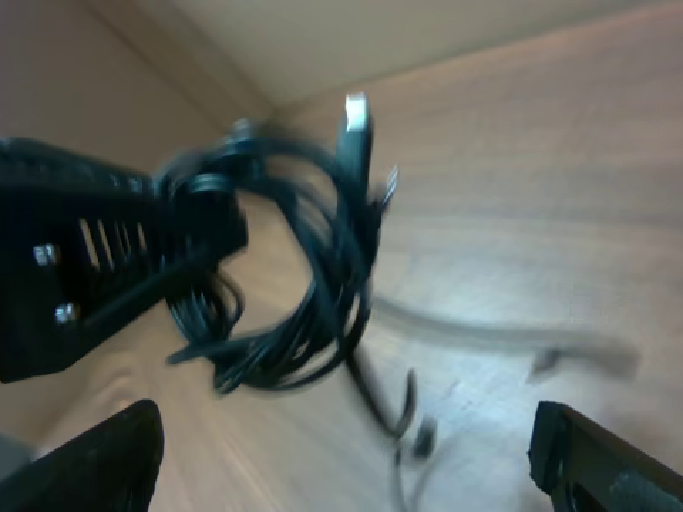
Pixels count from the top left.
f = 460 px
greater camera distance (the surface at [423, 397], the surface at [383, 293]) = the surface at [383, 293]
greater camera distance (the surface at [541, 97], the surface at [500, 317]) = the surface at [541, 97]
greater camera distance (the surface at [296, 337], the surface at [53, 68]) = the surface at [53, 68]
the surface at [417, 417] range from camera = 32.3 cm
